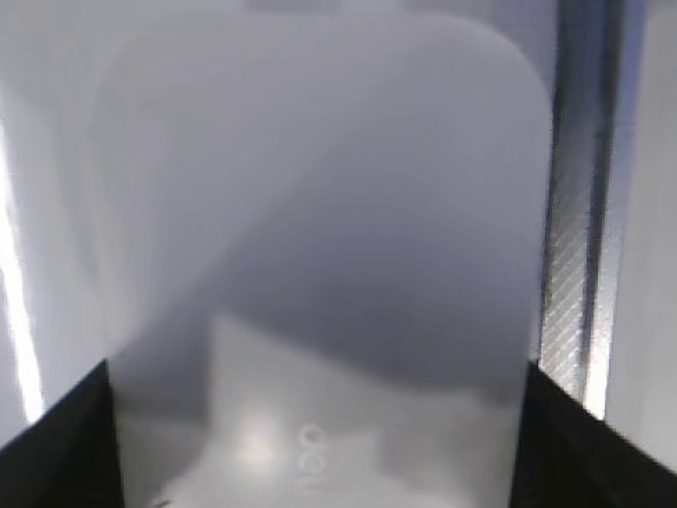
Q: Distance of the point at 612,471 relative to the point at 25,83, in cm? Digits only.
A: 17.7
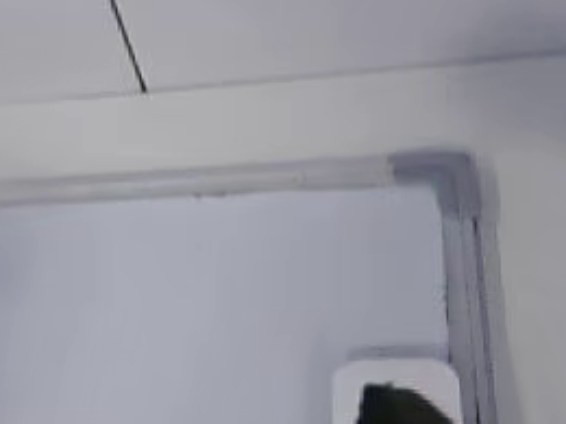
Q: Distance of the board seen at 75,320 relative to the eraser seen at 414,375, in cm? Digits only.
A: 20.1
